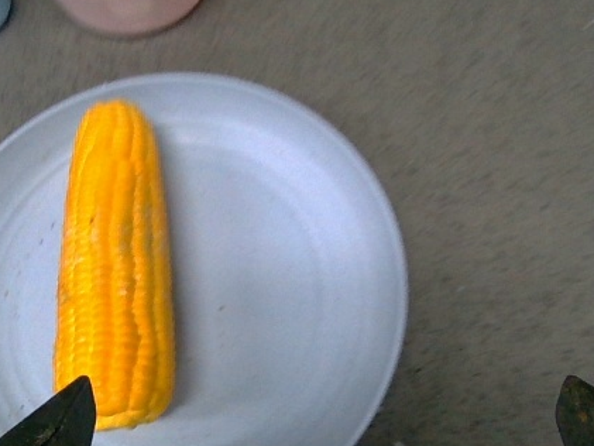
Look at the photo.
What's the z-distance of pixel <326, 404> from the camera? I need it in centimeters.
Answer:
23.7 centimetres
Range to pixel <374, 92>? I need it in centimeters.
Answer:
31.9 centimetres
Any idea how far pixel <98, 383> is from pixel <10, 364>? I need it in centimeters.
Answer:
7.3 centimetres
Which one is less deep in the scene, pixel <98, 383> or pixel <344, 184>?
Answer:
pixel <98, 383>
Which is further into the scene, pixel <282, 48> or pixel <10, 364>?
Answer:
pixel <282, 48>
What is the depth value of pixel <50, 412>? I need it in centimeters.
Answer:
8.4 centimetres
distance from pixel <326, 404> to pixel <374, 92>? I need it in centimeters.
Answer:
17.3 centimetres
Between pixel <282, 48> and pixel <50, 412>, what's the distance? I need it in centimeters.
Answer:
28.4 centimetres
